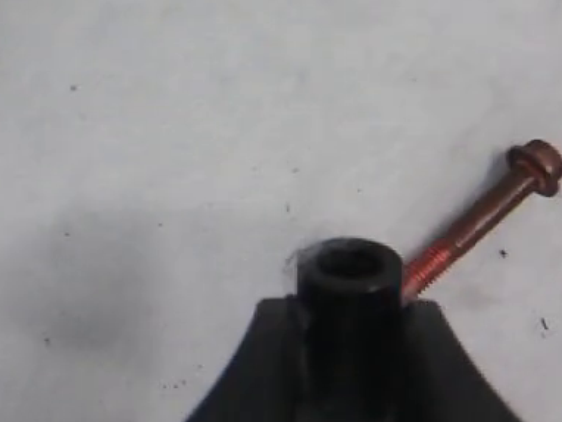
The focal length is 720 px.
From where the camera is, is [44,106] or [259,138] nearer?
[44,106]

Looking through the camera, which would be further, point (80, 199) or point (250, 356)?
point (80, 199)

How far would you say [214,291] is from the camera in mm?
212

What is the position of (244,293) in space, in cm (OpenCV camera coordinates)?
(-1.0, 2.4, 21.5)

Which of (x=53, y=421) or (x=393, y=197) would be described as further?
(x=393, y=197)

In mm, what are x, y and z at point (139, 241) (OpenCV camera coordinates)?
(-38, 8, 200)

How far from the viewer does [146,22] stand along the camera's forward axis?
0.615ft

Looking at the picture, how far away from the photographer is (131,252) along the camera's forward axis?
0.656 feet

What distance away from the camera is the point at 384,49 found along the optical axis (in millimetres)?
215

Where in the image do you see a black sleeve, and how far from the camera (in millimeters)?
(346, 347), 107 millimeters

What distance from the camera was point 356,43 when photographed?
0.21m

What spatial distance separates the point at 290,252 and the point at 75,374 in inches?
2.61

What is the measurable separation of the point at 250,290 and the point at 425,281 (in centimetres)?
5.6

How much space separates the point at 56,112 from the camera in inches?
7.28

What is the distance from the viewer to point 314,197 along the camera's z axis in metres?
0.22

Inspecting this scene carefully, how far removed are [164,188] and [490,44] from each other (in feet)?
0.38

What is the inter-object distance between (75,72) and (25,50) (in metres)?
0.01

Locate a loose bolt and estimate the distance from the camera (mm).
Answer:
[483, 221], 230 mm

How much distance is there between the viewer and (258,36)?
7.85 inches
